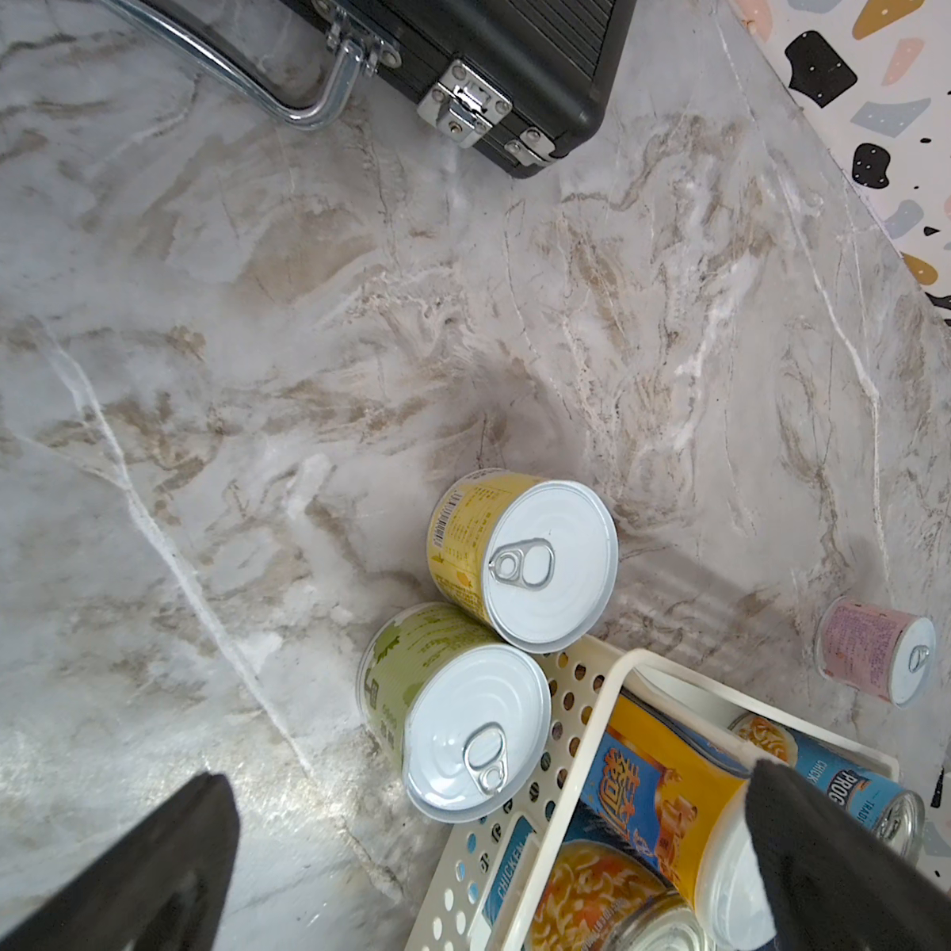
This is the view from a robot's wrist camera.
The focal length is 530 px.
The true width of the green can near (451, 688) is 0.07 meters.
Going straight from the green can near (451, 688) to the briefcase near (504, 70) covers 0.23 meters.
